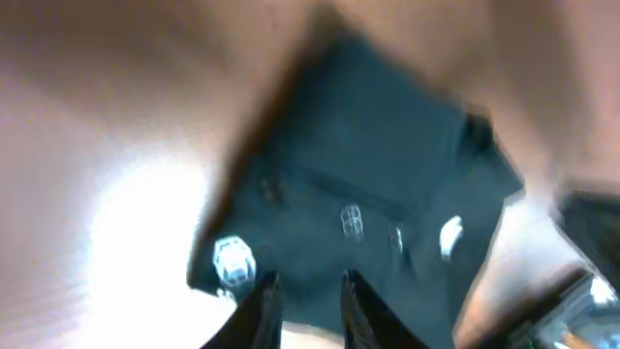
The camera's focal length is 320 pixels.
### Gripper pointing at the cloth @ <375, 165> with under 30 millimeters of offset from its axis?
no

